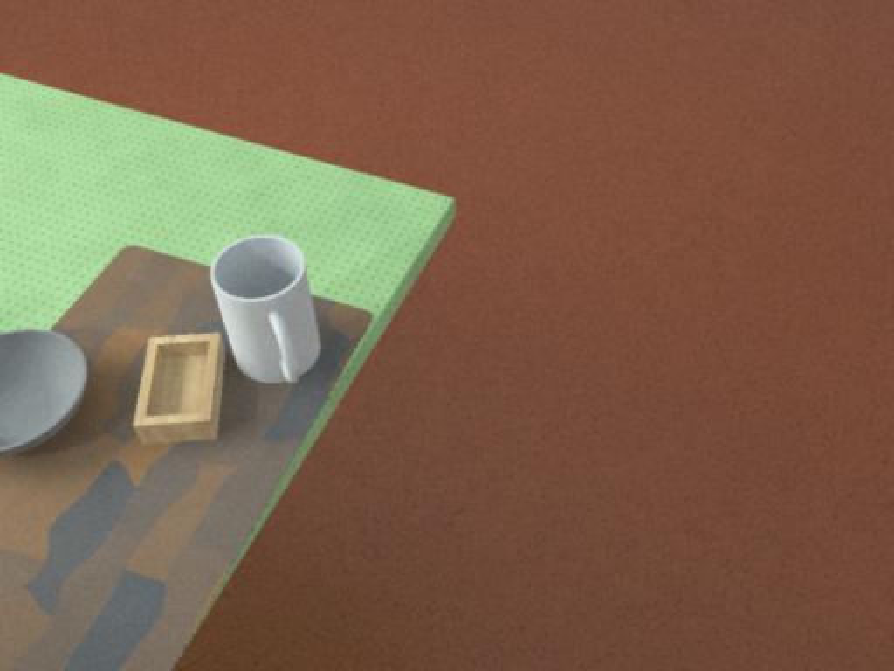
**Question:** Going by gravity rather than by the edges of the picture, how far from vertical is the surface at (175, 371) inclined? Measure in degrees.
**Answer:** 90°

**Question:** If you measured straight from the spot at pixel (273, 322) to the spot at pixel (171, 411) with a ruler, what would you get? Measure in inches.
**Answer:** 5.2 inches

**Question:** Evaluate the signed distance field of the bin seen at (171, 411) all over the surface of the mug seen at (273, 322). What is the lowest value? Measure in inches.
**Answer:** 0.4 inches

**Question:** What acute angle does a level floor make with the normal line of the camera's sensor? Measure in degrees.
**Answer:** 50°

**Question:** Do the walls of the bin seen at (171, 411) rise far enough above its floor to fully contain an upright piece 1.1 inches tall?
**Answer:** No

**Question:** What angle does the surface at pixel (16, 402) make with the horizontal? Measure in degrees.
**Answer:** 0°

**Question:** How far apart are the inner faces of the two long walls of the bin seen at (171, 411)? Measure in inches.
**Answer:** 1.8 inches

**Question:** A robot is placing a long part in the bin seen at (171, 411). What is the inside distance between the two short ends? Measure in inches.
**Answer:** 3.1 inches

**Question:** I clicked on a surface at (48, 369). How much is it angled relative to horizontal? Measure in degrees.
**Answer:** 35°

